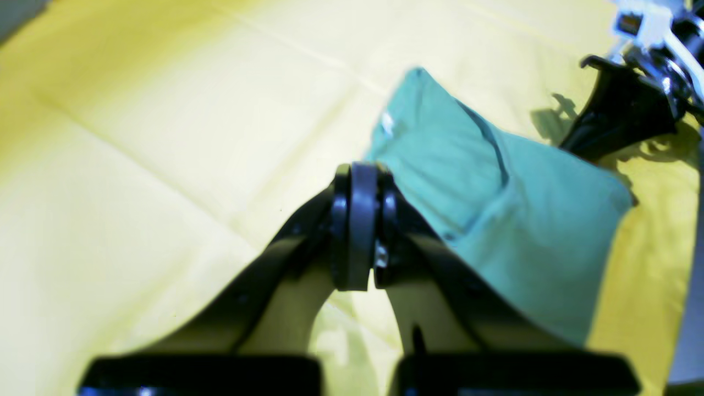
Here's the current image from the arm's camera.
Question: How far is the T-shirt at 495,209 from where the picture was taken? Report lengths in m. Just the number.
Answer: 0.275

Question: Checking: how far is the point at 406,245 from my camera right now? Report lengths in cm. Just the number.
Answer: 8.4

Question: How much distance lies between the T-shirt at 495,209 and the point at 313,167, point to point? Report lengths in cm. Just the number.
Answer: 17.4

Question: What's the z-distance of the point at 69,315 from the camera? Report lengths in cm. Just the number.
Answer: 21.6

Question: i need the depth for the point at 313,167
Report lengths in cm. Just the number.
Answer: 28.3

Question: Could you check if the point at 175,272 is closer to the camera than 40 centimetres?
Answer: yes

